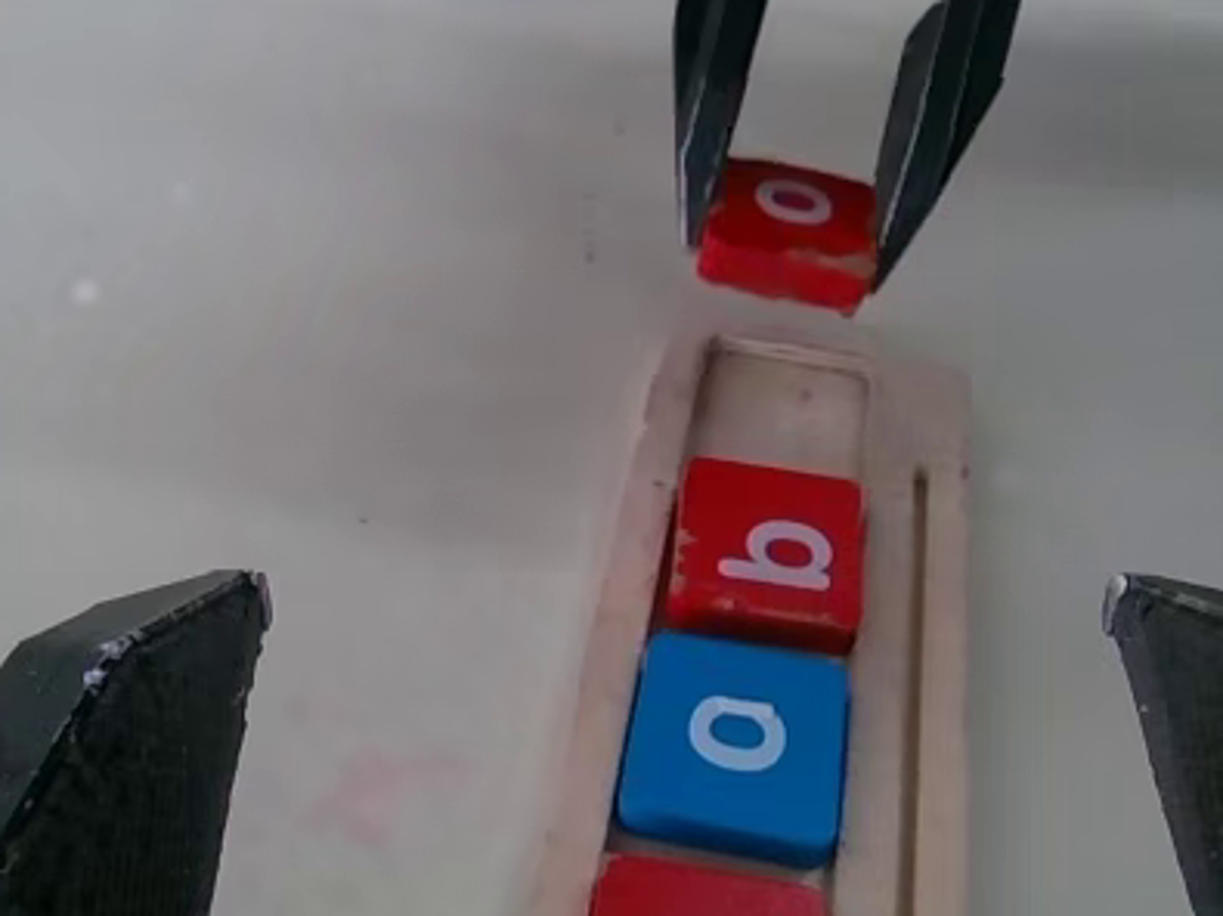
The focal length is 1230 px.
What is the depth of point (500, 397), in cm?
23.7
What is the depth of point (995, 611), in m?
0.210
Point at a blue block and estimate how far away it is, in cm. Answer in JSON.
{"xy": [735, 769], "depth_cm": 17.7}
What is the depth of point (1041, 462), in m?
0.232
